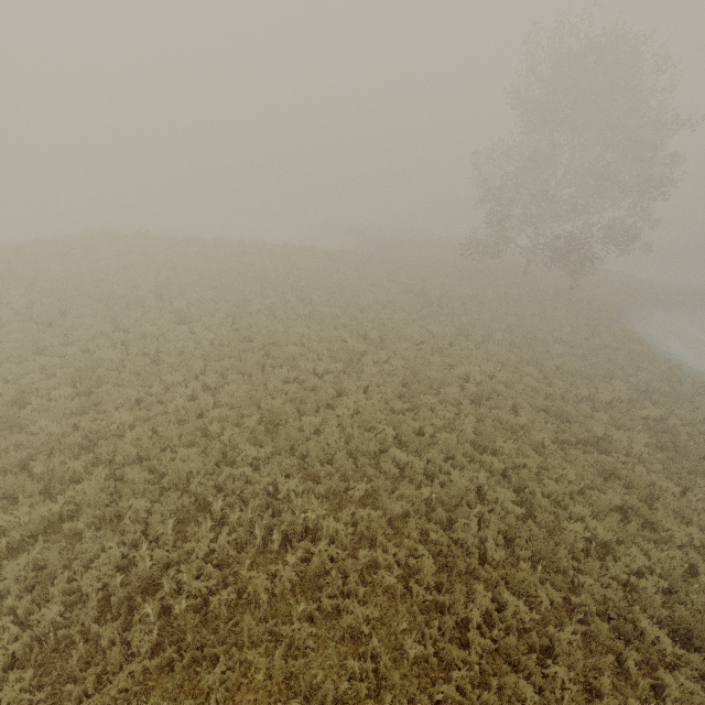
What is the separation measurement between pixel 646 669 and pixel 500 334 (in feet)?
48.2

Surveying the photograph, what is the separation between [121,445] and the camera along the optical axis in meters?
8.61

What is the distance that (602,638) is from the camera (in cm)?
666

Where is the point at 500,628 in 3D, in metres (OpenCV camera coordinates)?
(2.78, 5.18, 6.61)

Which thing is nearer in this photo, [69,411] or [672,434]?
[69,411]

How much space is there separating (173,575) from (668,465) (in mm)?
14477

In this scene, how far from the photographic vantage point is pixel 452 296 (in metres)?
23.6

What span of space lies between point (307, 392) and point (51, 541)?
22.9 ft

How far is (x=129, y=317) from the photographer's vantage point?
49.4ft

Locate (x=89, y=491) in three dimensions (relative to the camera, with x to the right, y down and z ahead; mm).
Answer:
(-5473, 2903, 7344)

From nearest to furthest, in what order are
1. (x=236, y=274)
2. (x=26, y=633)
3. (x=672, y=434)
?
1. (x=26, y=633)
2. (x=672, y=434)
3. (x=236, y=274)

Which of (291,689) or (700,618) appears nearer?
(291,689)

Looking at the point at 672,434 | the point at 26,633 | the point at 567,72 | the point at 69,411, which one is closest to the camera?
the point at 26,633

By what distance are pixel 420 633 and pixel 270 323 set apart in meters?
12.5

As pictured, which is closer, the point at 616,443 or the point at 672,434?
the point at 616,443

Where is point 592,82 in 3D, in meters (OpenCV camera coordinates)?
(16.21, -18.29, 23.84)

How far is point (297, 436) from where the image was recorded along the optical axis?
387 inches

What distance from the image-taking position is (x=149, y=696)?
522 cm

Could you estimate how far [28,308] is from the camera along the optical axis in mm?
15016

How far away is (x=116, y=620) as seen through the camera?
602cm

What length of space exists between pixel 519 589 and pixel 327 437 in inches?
225

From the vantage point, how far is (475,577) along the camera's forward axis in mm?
7574
